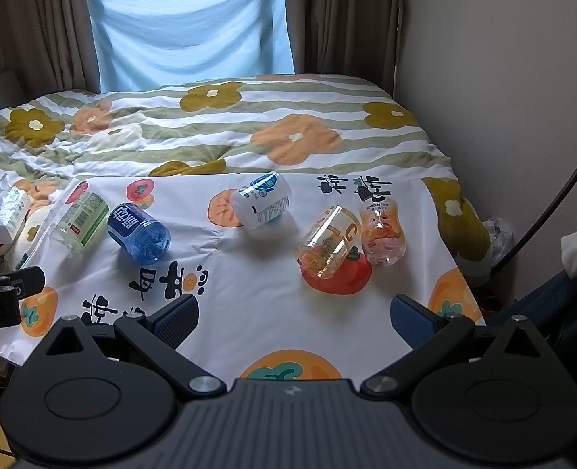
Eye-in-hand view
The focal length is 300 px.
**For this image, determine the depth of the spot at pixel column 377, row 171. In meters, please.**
Estimated at 0.745 m.

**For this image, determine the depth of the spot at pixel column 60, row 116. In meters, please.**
Estimated at 1.073 m.

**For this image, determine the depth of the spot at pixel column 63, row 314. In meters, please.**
Estimated at 0.342 m.

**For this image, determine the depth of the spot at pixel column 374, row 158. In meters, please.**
Estimated at 0.825 m.

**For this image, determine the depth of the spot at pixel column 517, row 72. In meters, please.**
Estimated at 0.574 m.

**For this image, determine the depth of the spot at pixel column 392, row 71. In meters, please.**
Estimated at 1.321 m.

